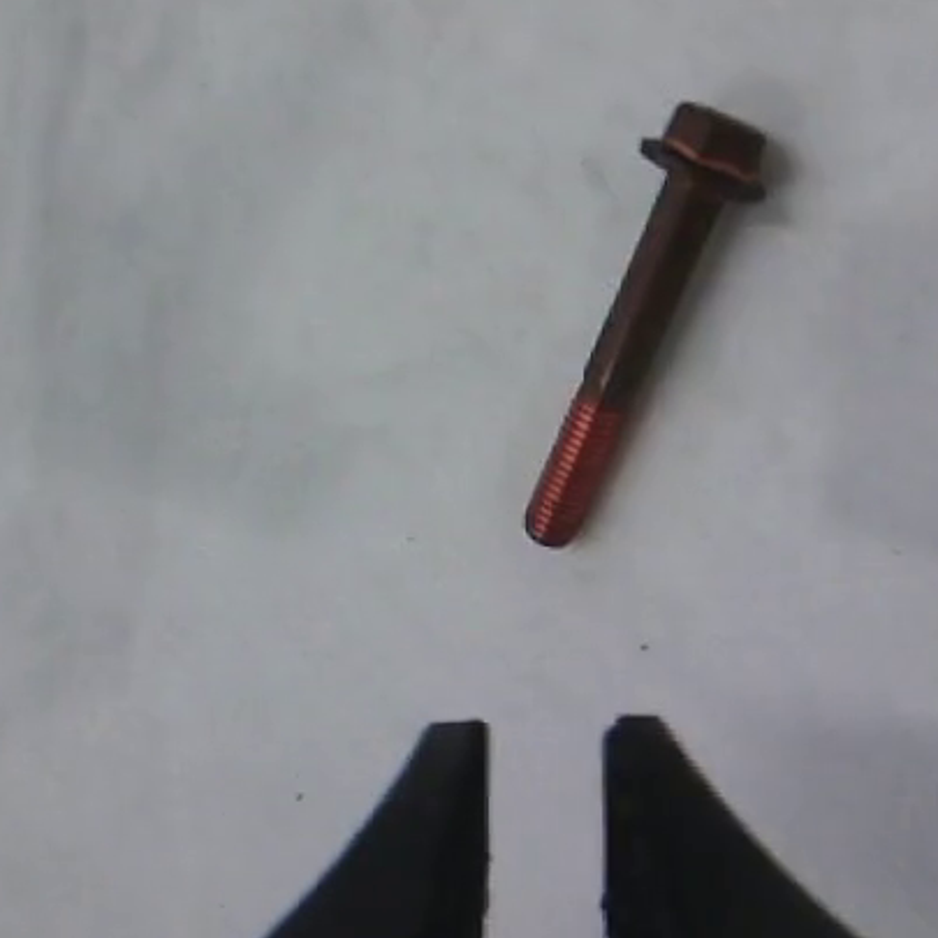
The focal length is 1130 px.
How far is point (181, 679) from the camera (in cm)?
23.4
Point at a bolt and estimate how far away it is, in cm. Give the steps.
Position in the image: (638, 327)
Edge pixels: (602, 493), (720, 115)
Apparent span = sqrt((720 - 602)**2 + (493 - 115)**2) = 396 px
Physical span ~ 6.3 cm
Distance = focal length * physical span / apparent span = 1130 * 6.3 / 396 = 18.0 cm
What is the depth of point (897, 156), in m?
0.167
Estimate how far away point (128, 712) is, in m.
0.241
